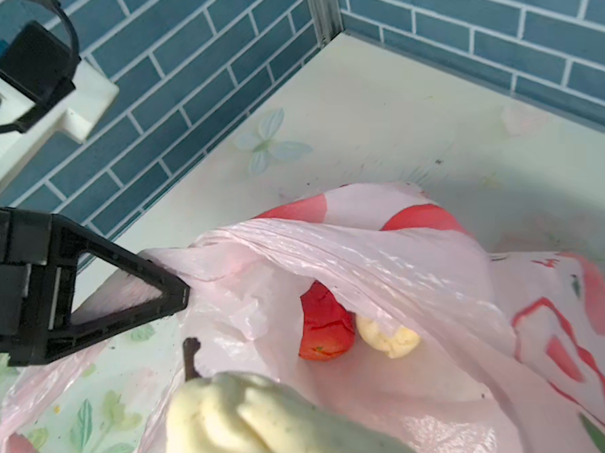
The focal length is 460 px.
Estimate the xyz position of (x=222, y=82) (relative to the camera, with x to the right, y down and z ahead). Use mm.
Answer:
(-115, -195, 679)

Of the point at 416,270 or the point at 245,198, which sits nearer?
the point at 416,270

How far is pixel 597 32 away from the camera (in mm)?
467

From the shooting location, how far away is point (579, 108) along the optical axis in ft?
1.762

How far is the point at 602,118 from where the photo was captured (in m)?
0.524

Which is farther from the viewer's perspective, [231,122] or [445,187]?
[231,122]

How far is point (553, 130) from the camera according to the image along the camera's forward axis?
0.519 metres

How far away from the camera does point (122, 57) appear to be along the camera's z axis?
563 mm

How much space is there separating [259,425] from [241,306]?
16.7cm

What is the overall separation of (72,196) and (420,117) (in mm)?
454

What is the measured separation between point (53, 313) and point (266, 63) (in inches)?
22.57

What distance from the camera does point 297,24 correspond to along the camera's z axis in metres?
0.725

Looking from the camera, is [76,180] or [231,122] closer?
[76,180]

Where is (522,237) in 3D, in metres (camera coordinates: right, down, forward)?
(0.225, 0.011, 0.459)

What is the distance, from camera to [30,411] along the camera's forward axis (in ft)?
0.753

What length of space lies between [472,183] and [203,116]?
1.279ft

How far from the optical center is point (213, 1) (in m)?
0.614

